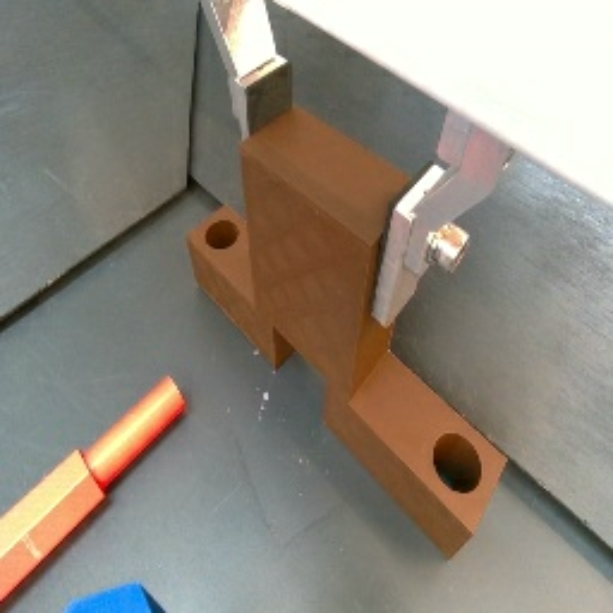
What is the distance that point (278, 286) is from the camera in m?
0.174

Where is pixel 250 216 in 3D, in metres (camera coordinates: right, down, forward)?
(-0.022, -0.031, 0.165)

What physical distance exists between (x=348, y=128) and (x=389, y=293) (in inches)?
4.73

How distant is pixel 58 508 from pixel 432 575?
6.14 inches

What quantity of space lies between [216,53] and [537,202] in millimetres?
225

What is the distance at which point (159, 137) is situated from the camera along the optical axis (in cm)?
27.0

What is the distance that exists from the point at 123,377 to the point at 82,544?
65 millimetres

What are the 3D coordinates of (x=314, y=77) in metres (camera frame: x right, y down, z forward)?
(0.010, -0.109, 0.235)

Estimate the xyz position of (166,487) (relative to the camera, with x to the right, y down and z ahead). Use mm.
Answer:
(-62, 63, 175)

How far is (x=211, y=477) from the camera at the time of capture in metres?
0.177

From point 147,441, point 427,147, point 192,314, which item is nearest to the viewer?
point 147,441

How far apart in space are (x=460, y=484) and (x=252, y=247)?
0.418 feet

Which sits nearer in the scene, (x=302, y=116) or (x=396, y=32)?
(x=396, y=32)

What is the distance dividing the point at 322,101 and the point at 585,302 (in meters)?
0.162

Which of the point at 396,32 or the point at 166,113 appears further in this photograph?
the point at 166,113

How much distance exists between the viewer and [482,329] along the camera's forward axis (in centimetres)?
18.2

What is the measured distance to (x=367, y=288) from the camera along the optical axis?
0.431 ft

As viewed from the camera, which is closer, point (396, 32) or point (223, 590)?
point (396, 32)

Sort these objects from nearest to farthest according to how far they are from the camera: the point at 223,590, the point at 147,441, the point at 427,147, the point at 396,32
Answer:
the point at 396,32 < the point at 223,590 < the point at 147,441 < the point at 427,147

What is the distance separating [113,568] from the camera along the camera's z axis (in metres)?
0.157

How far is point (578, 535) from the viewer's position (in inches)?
6.51

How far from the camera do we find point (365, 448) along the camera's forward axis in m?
0.184

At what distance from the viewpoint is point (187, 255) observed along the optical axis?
254mm
